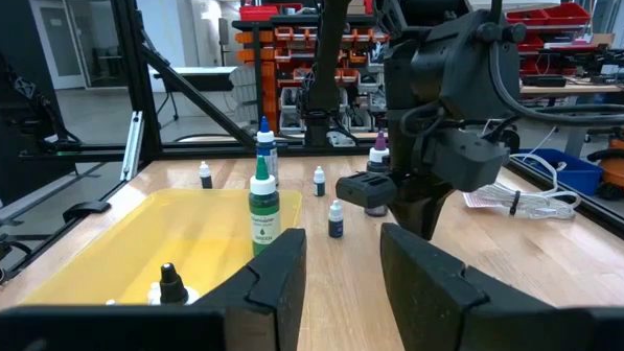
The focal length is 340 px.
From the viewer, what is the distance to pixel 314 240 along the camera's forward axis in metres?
0.428

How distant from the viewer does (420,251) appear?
82mm

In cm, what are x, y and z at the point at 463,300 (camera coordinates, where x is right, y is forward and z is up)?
(2.7, 6.0, -2.2)

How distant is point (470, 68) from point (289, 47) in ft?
7.596

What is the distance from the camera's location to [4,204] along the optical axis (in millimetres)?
2361

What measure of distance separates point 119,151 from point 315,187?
0.464m

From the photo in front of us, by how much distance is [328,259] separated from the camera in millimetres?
389

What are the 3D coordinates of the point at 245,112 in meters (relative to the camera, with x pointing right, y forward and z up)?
(-0.554, 2.800, 0.523)

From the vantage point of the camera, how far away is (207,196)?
41.7cm

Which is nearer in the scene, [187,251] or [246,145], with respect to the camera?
[187,251]

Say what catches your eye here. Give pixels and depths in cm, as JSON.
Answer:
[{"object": "green bottle", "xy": [264, 212], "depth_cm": 36.7}]

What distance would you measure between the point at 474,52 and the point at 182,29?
5037 mm

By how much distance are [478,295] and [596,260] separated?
0.439 meters

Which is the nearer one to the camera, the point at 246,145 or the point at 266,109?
the point at 246,145

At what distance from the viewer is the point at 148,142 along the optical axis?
0.711m

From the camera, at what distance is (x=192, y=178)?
0.632 m

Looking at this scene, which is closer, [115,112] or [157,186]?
[157,186]

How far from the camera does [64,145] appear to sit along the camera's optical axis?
73.8 centimetres
